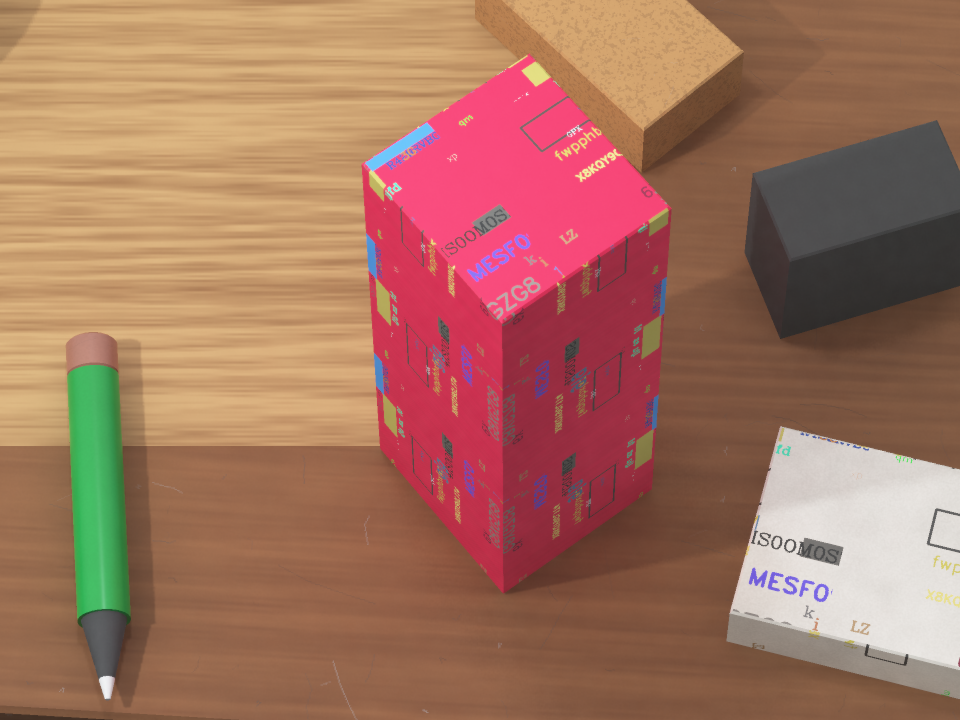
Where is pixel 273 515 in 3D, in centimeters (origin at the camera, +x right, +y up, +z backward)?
(-7.3, -5.5, -140.6)

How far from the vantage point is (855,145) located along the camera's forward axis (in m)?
1.407

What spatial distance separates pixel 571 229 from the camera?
1230 mm

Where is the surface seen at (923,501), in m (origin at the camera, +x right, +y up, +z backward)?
(0.153, -0.049, -1.378)

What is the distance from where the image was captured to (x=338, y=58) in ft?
4.902

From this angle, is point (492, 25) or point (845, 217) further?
point (492, 25)

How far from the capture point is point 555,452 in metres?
1.322

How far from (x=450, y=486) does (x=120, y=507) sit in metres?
0.118

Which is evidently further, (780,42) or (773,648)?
(780,42)

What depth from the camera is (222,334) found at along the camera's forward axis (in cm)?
143.9

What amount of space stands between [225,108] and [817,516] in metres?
0.280

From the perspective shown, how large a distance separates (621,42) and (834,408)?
0.157 m

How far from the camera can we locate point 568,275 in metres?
1.222

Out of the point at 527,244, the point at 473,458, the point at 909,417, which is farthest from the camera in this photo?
the point at 909,417

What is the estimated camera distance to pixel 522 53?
1.486m

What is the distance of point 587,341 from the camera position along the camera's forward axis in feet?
4.164

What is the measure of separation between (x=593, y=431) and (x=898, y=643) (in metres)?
0.129
